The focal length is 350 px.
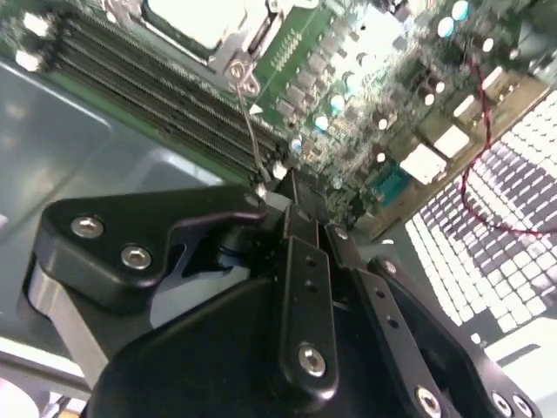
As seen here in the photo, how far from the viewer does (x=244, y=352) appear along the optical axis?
0.068 meters

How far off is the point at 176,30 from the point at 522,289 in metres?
0.201

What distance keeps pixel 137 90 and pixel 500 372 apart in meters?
0.214

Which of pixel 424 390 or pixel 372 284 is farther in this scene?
pixel 372 284

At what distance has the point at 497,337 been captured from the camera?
0.134 m

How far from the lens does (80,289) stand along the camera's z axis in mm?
70

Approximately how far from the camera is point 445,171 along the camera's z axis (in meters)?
0.199

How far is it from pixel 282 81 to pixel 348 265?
133 mm

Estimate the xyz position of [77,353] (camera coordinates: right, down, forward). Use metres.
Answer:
(-0.041, 0.030, 0.070)

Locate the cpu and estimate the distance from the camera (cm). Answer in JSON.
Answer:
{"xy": [196, 19], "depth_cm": 17.6}

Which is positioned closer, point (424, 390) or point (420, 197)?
point (424, 390)

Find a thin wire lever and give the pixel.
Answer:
[253,140]

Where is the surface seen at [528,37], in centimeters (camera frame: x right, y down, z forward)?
(13.3, -9.0, 18.1)

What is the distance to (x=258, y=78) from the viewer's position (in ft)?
0.659

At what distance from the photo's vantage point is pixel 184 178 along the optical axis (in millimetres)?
233

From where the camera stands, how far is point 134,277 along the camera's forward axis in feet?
0.225

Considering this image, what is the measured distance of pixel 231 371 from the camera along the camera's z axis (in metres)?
0.063

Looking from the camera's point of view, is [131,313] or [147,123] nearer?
[131,313]

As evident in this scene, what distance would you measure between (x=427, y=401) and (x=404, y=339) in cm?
1.7
